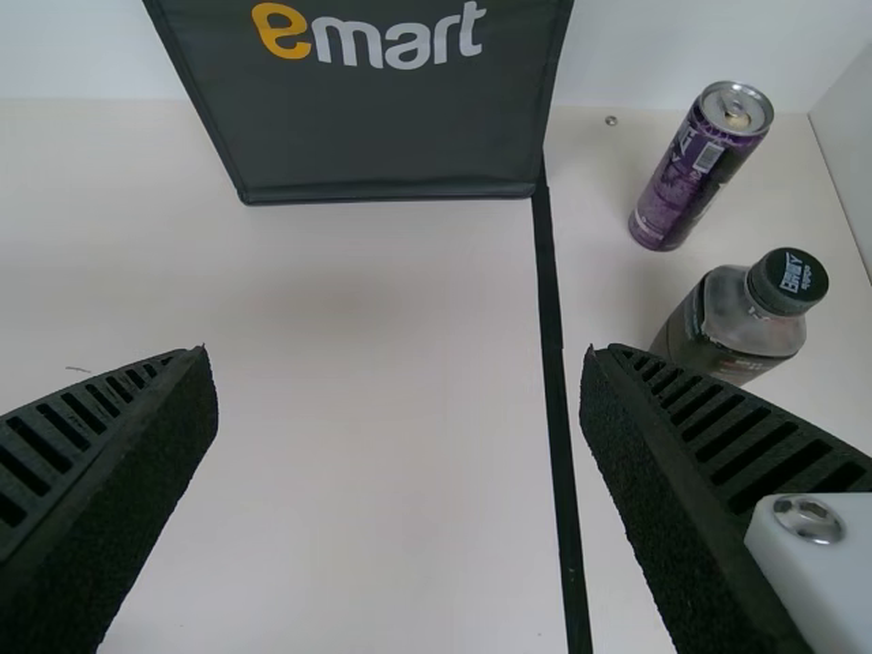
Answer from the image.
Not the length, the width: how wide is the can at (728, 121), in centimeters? 5.3 cm
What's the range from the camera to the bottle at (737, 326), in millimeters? 340 mm
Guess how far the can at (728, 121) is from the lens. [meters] 0.386 m
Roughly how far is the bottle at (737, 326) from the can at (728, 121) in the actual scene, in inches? 6.2 in
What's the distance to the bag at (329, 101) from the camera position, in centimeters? 40.2 cm
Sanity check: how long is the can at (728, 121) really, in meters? 0.156 m
